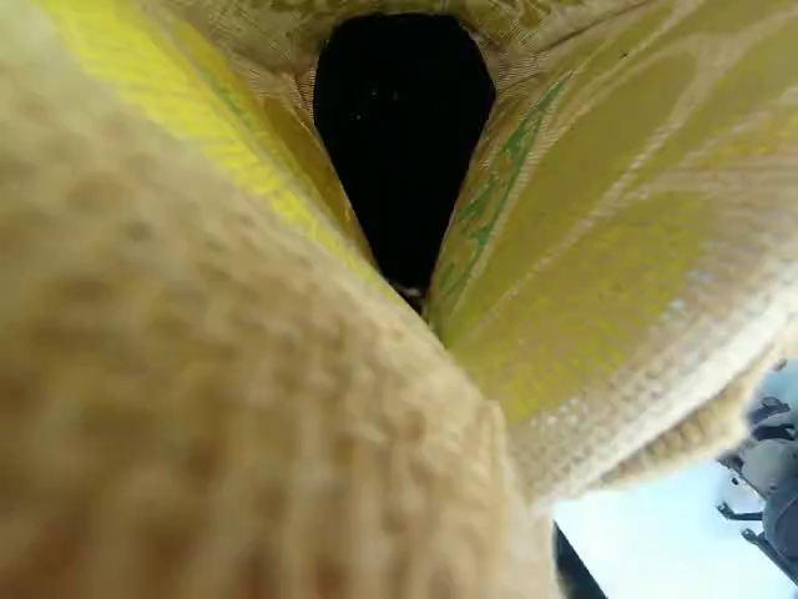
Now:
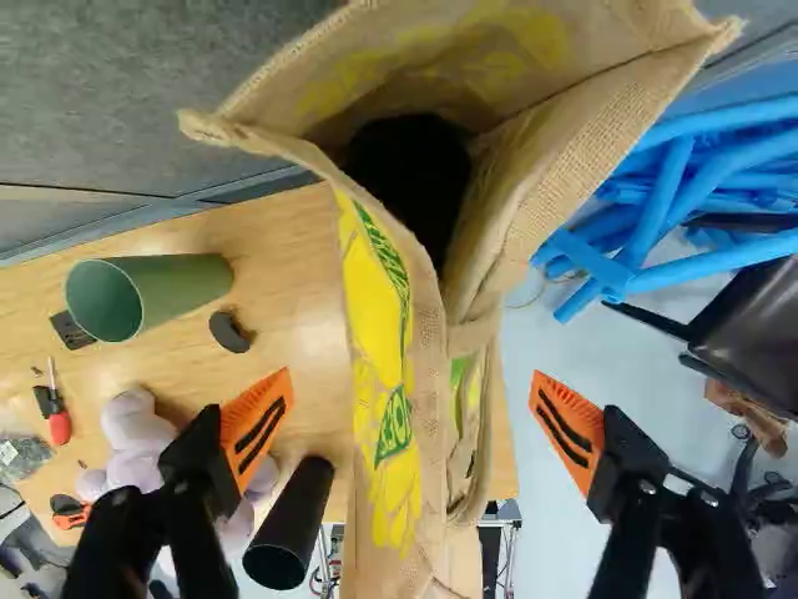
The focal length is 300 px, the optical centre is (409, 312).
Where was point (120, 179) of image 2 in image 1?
out of view
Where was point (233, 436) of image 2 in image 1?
moved
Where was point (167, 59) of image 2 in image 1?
out of view
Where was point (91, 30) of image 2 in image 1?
out of view
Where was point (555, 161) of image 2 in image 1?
moved
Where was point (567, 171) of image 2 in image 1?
moved
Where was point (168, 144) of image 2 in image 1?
out of view
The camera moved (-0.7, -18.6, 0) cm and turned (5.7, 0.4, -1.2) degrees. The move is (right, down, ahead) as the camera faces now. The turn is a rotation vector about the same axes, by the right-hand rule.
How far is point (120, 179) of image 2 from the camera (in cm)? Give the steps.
Match in image 1: out of view, so can't triangulate
Depth by eye ~ 34.0 cm
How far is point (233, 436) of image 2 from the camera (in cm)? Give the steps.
Match in image 1: it moved, so can't triangulate
Depth by eye ~ 9.1 cm
